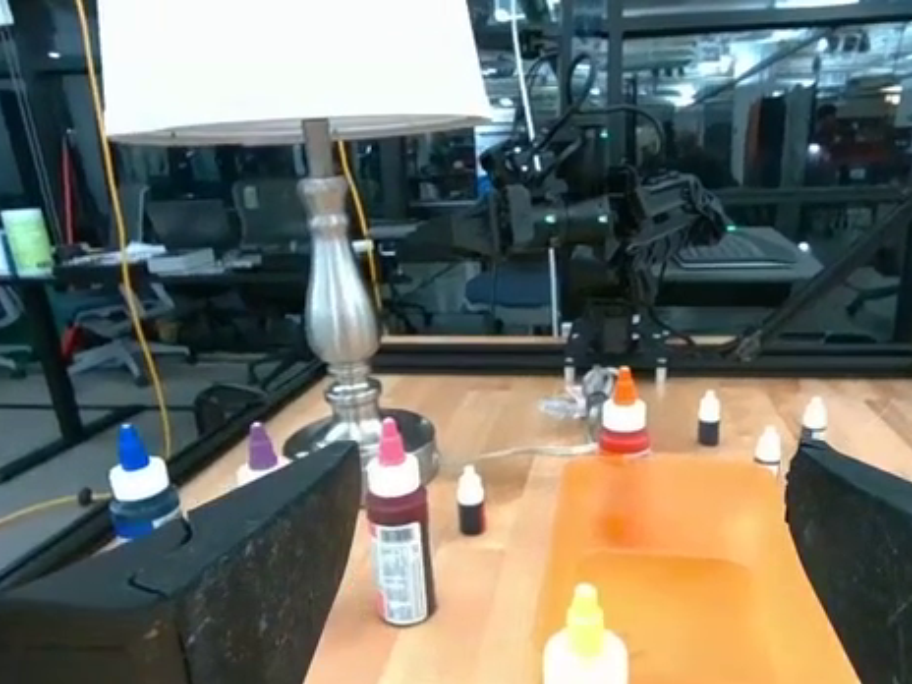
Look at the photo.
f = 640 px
With fingertips that can travel 20 centimetres in a straight line, would the gripper manage to reach the yellow bottle? Return JSON.
=> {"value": true}
For the gripper to line itself up with the tray at <681, 551>, does it need to move left or right? Return JSON.
=> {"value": "right"}
Toward the tray at <681, 551>: does the yellow bottle go closer to the camera or farther from the camera? Return JSON.
=> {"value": "farther"}
